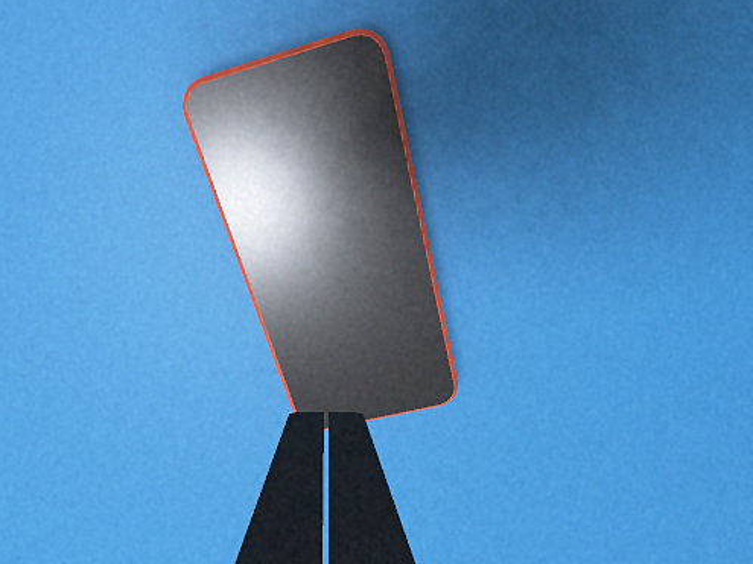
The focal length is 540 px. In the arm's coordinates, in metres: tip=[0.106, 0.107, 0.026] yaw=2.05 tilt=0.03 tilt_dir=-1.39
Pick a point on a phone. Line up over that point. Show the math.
Phone: at (327, 224)
Where the gripper would land: (336, 248)
Offset right in the image ≈ -0.003 m
Offset up in the image ≈ 0.009 m
Image right, in the arm's axes = (cos(yaw), sin(yaw)) = (cos(2.05), sin(2.05)) = (-0.461, 0.887)
Image up, in the arm's axes = (-sin(yaw), cos(yaw)) = (-0.887, -0.461)
Move = offset right × image right + offset up × image up = -0.003 × (-0.461, 0.887) + 0.009 × (-0.887, -0.461) = (-0.007, -0.007) m
Target = tip + move = (0.106, 0.107) + (-0.007, -0.007) = (0.099, 0.100) m
Distance to move = √((-0.007)² + (-0.007)²) = 0.010 m
Lined up before the move (within 0.02 m)? 0.010 < 0.02, so yes
